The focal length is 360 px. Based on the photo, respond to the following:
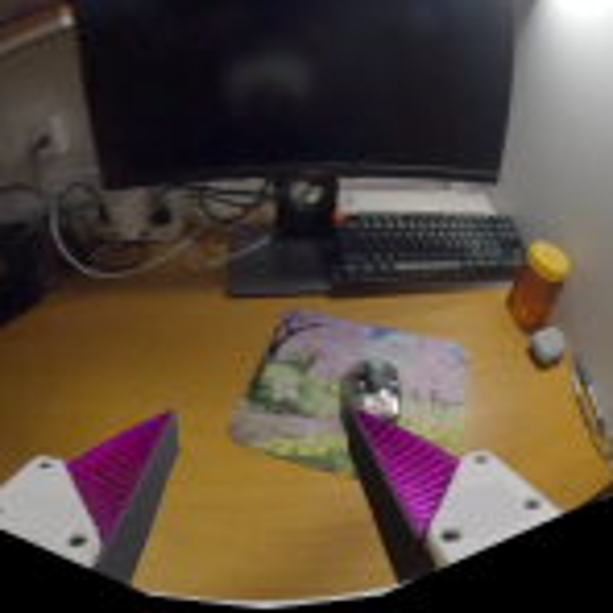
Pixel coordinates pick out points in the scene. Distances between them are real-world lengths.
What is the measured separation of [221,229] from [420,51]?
0.471 meters

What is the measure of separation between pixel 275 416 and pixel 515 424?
311 mm

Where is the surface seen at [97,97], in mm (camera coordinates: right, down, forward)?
(-244, -248, 324)

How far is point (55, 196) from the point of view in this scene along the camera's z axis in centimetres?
64.0

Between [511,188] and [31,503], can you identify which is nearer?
[31,503]

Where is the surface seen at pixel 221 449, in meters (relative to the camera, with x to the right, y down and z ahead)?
(-0.090, 0.159, 0.371)

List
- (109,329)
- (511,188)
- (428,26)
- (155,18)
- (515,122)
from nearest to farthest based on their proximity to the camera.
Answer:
1. (155,18)
2. (428,26)
3. (109,329)
4. (515,122)
5. (511,188)

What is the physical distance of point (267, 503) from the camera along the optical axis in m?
0.332

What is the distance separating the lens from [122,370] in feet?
1.412

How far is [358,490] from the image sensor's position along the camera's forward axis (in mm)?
346

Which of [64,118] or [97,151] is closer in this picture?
[97,151]

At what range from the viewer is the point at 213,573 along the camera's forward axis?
10.69 inches

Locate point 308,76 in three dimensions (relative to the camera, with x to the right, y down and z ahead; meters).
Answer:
(0.009, -0.257, 0.350)

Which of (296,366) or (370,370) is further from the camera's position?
(296,366)

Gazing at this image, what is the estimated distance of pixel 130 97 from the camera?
334 millimetres

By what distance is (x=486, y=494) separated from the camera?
0.085 m

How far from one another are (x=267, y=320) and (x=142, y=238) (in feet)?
1.025

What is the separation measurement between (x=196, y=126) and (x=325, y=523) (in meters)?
0.460

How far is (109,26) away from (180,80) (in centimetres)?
11.6

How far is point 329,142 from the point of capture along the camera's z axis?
1.336ft

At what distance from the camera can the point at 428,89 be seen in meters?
0.369

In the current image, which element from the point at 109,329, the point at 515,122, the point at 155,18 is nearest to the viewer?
the point at 155,18

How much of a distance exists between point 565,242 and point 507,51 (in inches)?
12.04
